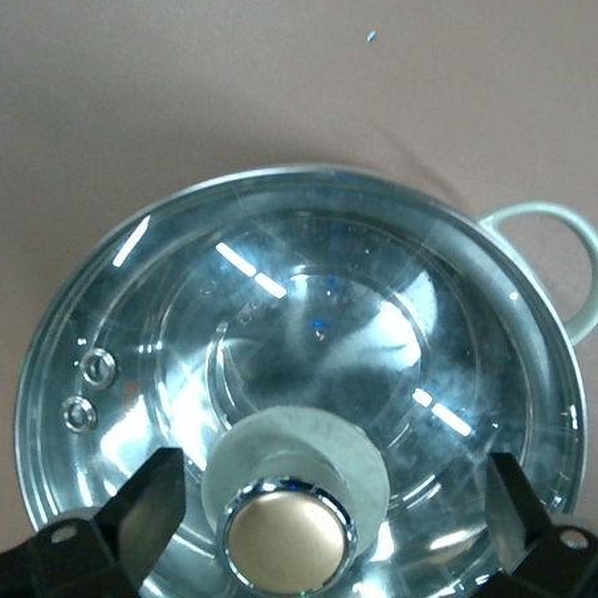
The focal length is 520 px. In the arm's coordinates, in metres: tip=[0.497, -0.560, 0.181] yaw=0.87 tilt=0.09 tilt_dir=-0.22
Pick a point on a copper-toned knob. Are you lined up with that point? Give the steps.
Copper-toned knob: at (287, 541)
Going straight down, the gripper lands at: (336, 466)
Offset right in the picture: about -0.016 m
Offset up in the picture: about -0.019 m
Picture right, in the arm's axes = (cos(yaw), sin(yaw)) = (cos(0.87), sin(0.87)) = (0.645, 0.764)
Picture up, in the arm's axes = (-sin(yaw), cos(yaw)) = (-0.764, 0.645)
Move = offset right * picture right + offset up * picture up = -0.016 * (0.645, 0.764) + (-0.019) * (-0.764, 0.645) = (0.004, -0.024) m
Target = tip + move = (0.497, -0.560) + (0.004, -0.024) = (0.501, -0.584) m
Distance to move = sqrt(0.004^2 + (-0.024)^2) = 0.024 m
Lined up (within 0.02 m)? 0.024 >= 0.02, so no
